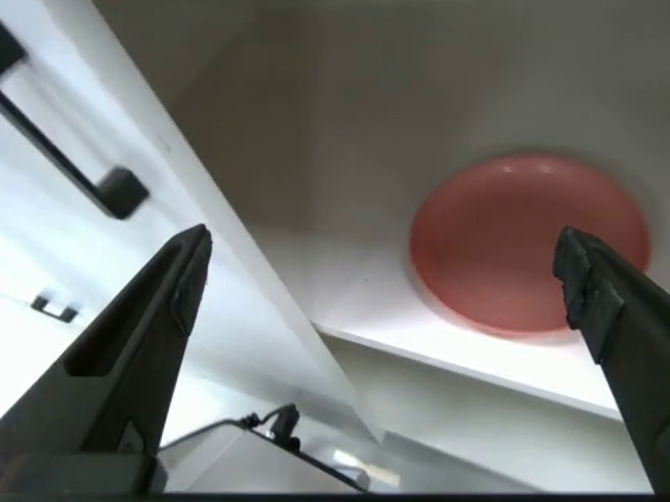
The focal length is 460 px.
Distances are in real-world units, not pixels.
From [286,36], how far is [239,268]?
0.442 meters

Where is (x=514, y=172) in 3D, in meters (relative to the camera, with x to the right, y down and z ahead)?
(0.140, -0.061, 0.349)

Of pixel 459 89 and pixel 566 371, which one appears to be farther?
pixel 459 89

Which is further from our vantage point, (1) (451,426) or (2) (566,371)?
(1) (451,426)

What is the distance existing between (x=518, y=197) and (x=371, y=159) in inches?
5.78

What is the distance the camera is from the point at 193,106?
1.952 feet

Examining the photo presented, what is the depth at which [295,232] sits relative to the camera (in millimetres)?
420

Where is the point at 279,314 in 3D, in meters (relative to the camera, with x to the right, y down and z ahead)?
(-0.036, 0.043, 0.309)

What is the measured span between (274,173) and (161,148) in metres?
0.285

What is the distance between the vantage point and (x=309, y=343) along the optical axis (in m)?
0.361

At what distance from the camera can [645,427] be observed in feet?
0.271

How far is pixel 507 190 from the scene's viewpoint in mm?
345

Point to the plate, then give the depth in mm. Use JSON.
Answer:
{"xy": [532, 240], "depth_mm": 324}

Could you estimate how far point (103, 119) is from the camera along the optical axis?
181 millimetres

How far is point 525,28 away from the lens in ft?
1.508

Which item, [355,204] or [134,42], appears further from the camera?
[134,42]

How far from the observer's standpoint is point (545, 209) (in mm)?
330

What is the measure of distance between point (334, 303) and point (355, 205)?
9.6 centimetres
